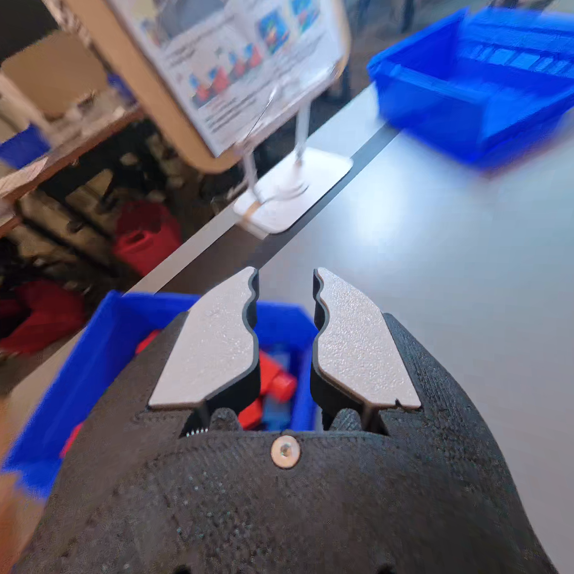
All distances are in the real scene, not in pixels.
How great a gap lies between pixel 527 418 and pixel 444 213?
0.277 m

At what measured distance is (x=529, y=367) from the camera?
0.810 ft

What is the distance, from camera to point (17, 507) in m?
0.322

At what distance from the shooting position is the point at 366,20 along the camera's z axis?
3017 mm

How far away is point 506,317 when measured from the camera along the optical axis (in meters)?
0.275

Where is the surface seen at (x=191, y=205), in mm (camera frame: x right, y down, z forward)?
(-765, -652, 1936)

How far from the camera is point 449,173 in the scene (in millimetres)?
408

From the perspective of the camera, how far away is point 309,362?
0.261 meters

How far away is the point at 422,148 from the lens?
46.0 centimetres

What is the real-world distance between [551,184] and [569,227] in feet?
0.273

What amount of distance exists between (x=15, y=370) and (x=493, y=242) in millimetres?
2455

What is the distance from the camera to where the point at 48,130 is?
133.2 centimetres

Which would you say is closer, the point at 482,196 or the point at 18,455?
the point at 18,455

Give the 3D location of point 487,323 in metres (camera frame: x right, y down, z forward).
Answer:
(0.231, 0.043, 0.277)

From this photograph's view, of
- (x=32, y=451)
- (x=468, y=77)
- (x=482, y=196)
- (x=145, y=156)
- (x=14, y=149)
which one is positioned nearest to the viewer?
(x=32, y=451)

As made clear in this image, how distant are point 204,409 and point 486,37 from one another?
759 mm

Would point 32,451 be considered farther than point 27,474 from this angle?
Yes

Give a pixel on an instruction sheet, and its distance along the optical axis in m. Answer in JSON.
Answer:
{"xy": [236, 62], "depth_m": 0.305}
